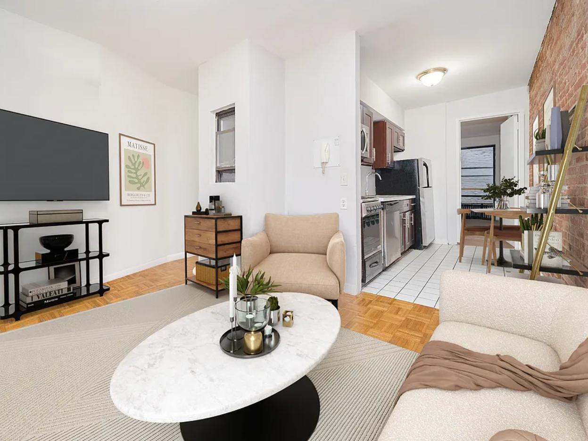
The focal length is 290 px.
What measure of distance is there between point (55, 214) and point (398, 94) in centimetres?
506

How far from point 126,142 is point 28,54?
3.80 feet

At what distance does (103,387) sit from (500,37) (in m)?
4.68

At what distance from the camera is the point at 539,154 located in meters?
1.81

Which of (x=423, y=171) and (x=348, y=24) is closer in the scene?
(x=348, y=24)

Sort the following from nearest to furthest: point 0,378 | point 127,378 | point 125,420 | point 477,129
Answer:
point 127,378
point 125,420
point 0,378
point 477,129

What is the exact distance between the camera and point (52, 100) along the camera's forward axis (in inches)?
108

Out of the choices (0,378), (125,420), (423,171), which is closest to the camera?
(125,420)

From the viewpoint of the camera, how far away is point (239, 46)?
10.1 feet

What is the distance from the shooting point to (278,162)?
11.1ft

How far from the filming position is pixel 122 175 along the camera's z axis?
351 cm

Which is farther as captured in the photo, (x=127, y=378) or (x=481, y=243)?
(x=481, y=243)

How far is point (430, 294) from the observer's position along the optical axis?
9.77 feet

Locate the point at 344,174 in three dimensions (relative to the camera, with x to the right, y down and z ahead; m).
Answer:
(0.51, -0.48, 3.02)

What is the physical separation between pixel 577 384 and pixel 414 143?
5607mm

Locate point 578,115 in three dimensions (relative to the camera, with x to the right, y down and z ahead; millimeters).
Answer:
(1441, -534, 1561)

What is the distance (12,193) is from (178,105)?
8.65 feet

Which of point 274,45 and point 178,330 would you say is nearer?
point 178,330

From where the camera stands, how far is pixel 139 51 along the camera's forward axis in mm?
3252

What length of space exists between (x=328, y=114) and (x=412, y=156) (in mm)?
3361

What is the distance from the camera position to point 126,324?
7.24ft

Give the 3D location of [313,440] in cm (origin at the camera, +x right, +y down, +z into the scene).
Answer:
(7, 88, 116)

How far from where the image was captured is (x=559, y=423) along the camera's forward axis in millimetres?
791
